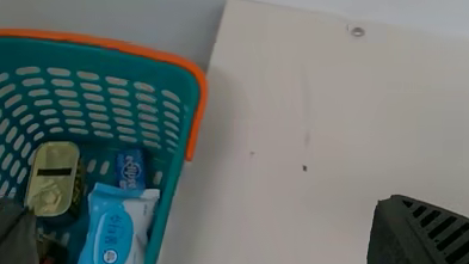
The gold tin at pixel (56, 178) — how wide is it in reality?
Approx. 6.2 cm
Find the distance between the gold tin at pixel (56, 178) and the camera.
Approx. 57.3 cm
